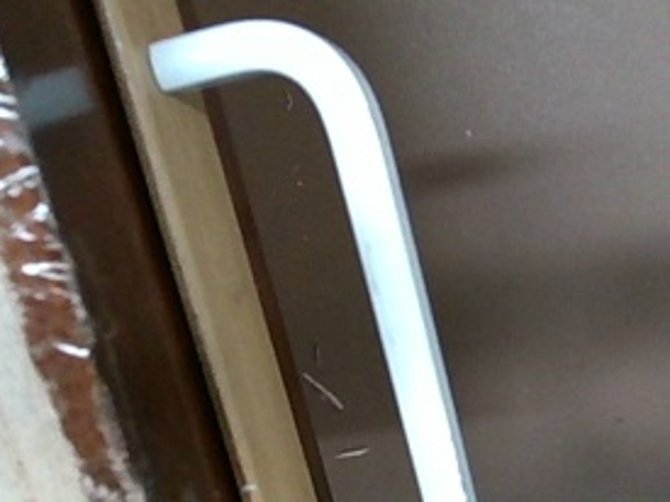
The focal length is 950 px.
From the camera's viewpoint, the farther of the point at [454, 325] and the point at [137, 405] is the point at [454, 325].
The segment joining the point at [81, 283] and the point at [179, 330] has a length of 0.02 m.
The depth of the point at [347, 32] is 0.29 m.
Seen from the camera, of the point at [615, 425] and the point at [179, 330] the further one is the point at [615, 425].
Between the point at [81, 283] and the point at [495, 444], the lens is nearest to the point at [81, 283].
